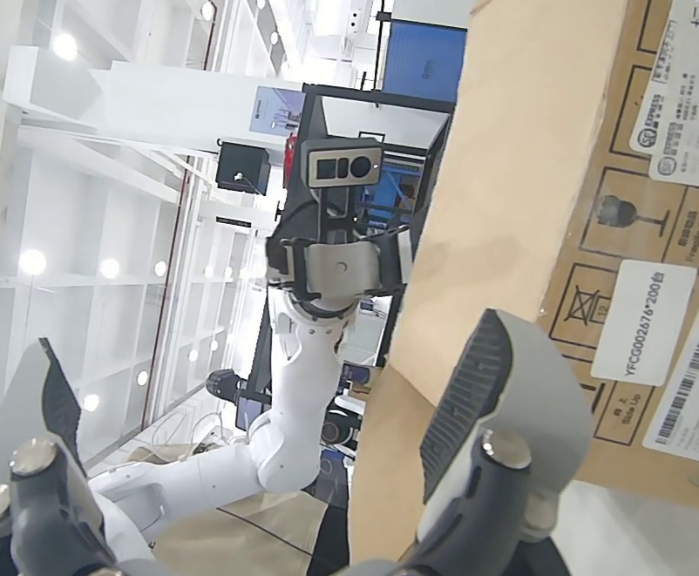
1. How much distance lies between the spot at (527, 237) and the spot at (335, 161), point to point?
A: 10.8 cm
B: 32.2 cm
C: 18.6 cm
C
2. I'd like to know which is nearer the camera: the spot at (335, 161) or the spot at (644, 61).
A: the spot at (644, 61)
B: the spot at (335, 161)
A
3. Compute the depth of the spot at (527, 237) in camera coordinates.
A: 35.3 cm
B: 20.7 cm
B
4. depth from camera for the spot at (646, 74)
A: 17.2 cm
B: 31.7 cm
A
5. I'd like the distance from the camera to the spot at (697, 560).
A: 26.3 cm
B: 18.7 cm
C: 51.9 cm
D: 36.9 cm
A
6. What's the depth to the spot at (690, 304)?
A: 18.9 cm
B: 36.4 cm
A
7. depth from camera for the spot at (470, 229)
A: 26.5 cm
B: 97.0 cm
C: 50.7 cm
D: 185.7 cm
A
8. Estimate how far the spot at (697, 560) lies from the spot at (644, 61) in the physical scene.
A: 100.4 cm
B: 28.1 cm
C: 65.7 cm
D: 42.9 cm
B
